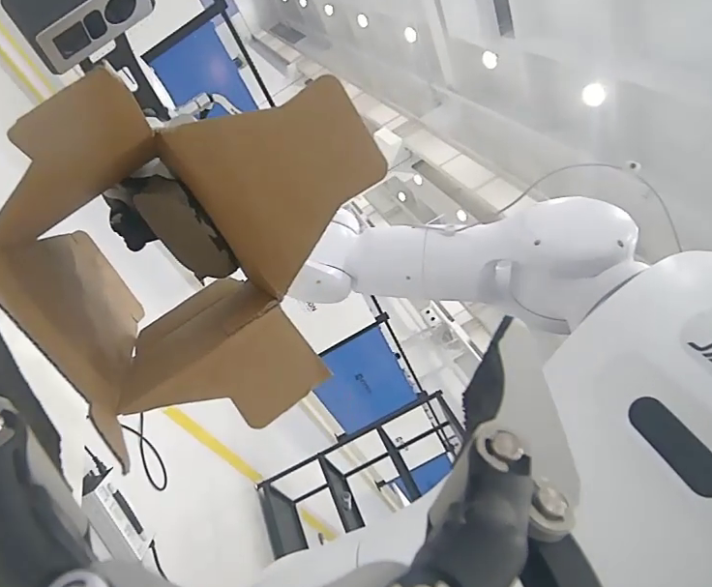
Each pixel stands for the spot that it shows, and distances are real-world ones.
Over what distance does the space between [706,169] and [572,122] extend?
118.3cm

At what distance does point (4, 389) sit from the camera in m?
0.076

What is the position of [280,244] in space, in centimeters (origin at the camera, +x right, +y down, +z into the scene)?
(-2.6, -1.7, 16.1)

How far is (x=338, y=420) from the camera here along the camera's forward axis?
438.0 cm

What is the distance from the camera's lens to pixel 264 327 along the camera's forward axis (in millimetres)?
170

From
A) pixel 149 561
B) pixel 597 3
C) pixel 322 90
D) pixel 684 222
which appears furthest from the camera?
pixel 684 222

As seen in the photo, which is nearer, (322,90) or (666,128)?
(322,90)

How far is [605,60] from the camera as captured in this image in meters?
4.040

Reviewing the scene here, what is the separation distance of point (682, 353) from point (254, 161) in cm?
30.9

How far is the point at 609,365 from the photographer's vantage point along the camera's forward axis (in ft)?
1.199

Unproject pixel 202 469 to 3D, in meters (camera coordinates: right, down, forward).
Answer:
(-0.672, 0.789, 1.964)

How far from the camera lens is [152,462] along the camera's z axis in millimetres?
1618

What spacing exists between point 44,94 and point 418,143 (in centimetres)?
457.5

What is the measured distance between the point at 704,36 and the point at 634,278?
13.011 feet

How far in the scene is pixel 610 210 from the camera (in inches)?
20.50

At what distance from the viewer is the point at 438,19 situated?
505.4cm

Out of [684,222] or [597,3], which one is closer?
[597,3]

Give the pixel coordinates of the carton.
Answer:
(177, 245)
